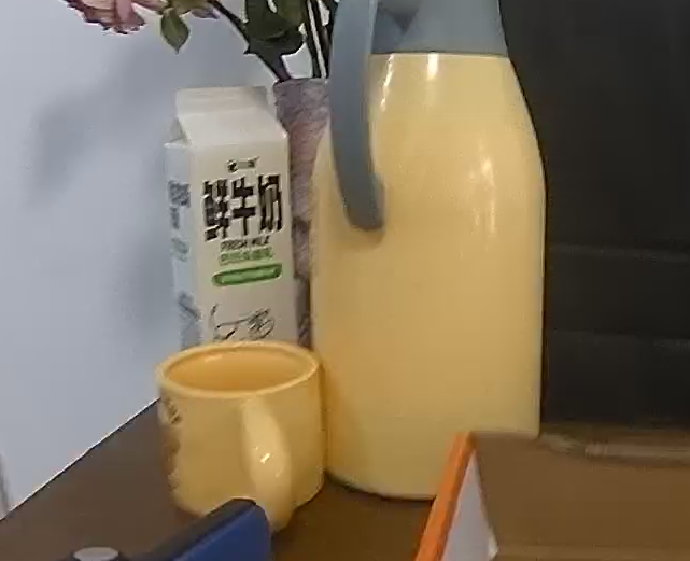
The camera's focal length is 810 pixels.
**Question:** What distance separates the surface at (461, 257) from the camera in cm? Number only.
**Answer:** 43.0

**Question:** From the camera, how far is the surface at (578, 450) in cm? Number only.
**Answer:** 36.1

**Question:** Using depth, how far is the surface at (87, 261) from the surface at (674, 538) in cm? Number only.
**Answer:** 64.1

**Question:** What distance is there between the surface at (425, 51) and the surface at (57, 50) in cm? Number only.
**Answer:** 50.7

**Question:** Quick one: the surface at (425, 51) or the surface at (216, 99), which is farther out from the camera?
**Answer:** surface at (216, 99)

